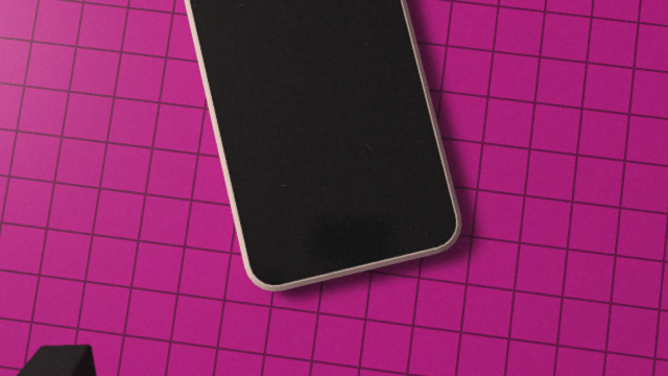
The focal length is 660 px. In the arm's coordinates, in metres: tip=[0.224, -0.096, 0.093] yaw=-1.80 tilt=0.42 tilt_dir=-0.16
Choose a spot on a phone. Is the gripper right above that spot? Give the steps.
Phone: pixel (324, 136)
Where the gripper would land: (374, 292)
Offset right in the image ≈ -0.015 m
Offset up in the image ≈ 0.052 m
Image right, in the arm's axes = (cos(yaw), sin(yaw)) = (cos(-1.80), sin(-1.80)) = (-0.227, -0.974)
Image up, in the arm's axes = (-sin(yaw), cos(yaw)) = (0.974, -0.227)
Move = offset right × image right + offset up × image up = -0.015 × (-0.227, -0.974) + 0.052 × (0.974, -0.227) = (0.054, 0.003) m
Target = tip + move = (0.224, -0.096) + (0.054, 0.003) = (0.278, -0.093) m
Length of the move = √(0.054² + 0.003²) = 0.054 m
Lined up (within 0.02 m)? 0.054 ≥ 0.02, so no
